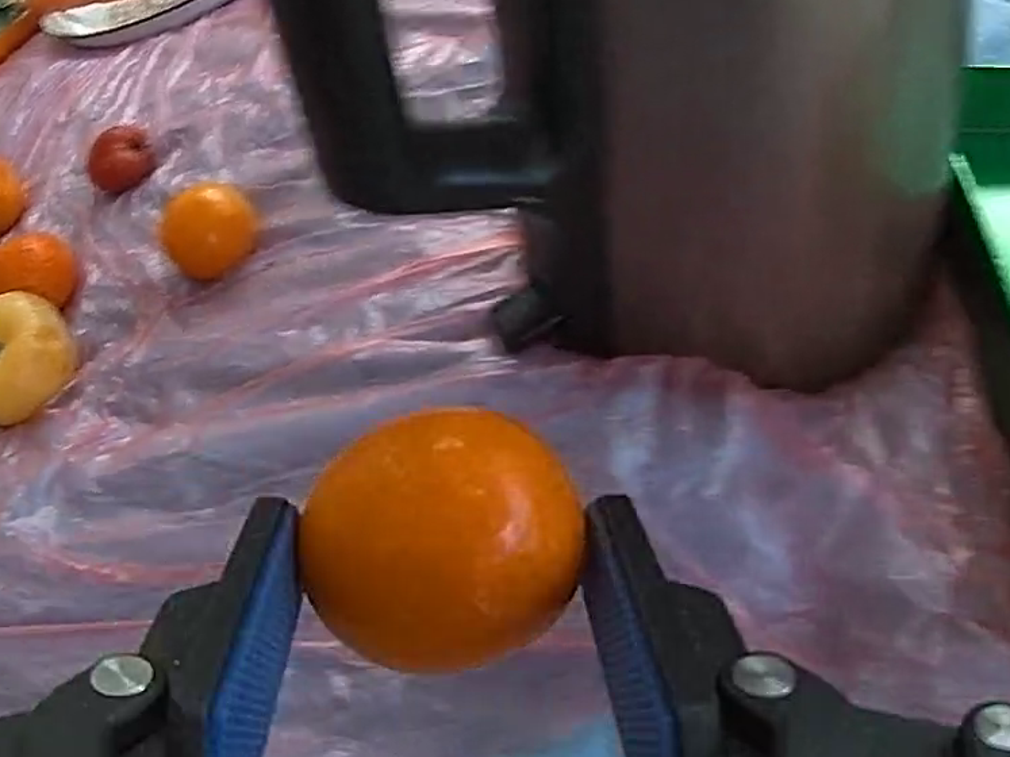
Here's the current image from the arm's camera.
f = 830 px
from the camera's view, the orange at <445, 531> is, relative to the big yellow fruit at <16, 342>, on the right.
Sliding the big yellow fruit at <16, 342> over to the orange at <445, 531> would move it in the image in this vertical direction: down.
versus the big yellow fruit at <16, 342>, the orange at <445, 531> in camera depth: closer
